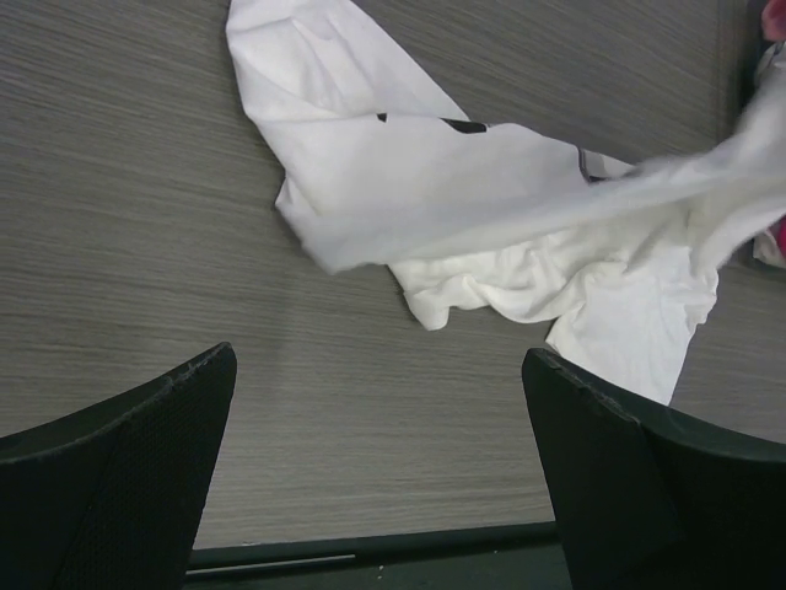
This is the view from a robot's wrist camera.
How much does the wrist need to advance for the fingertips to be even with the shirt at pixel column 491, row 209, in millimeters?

236 mm

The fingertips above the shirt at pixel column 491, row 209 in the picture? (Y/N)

N

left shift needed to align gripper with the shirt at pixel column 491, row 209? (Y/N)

N

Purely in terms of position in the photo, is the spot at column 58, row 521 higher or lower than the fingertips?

lower

